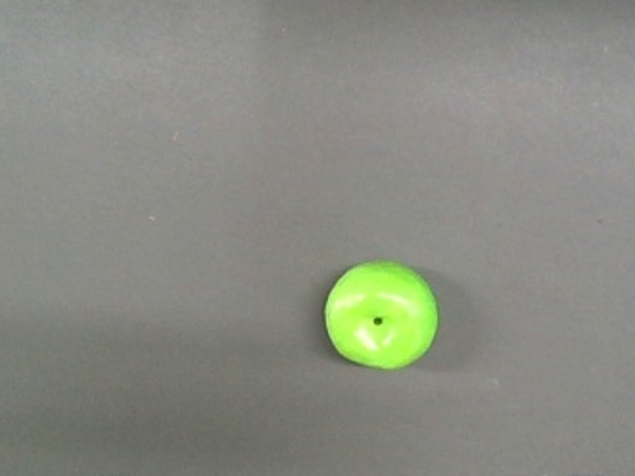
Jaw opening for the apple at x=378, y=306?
7.8 centimeters

